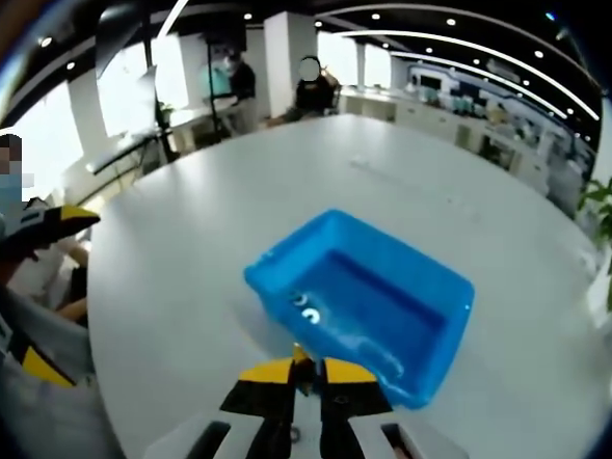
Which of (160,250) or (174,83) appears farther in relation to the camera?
(174,83)

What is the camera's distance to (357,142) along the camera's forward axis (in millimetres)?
617

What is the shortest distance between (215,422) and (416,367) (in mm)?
173

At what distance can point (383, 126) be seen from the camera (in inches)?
33.34

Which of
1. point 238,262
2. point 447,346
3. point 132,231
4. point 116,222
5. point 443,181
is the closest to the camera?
point 447,346

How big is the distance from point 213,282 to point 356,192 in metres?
0.271

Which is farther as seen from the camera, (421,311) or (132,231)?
(132,231)

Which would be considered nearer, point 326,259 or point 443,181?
point 326,259

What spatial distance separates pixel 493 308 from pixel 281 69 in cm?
371.5

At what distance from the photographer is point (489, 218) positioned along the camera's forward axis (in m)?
0.323

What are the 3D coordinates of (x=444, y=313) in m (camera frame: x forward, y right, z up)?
(0.174, 0.136, -0.078)

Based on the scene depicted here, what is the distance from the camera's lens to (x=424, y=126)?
1.929 meters

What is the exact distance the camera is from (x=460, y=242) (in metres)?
0.272

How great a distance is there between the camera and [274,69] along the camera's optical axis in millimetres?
2802

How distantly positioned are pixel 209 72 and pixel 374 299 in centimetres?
176.0

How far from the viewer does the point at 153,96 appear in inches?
19.04

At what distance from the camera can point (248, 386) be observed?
0.065 m

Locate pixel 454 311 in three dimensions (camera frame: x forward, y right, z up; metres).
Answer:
(0.161, 0.139, -0.072)

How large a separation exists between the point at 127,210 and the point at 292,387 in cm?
52.4

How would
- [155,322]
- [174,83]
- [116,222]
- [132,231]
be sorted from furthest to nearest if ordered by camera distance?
[174,83], [116,222], [132,231], [155,322]

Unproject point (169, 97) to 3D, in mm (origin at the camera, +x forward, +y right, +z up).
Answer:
(2452, -2049, 2086)

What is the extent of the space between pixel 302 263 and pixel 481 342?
0.218m

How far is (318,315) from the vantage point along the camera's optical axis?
195 mm
